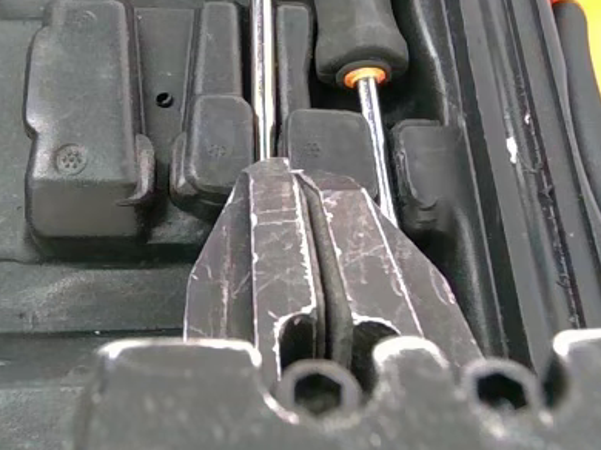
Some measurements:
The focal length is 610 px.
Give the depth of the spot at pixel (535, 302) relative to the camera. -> Roughly 108 mm.
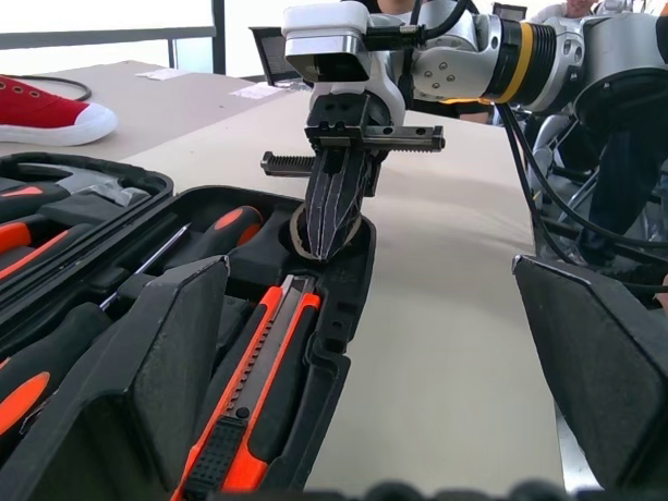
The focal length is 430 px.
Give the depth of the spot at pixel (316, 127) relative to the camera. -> Roughly 253 mm.
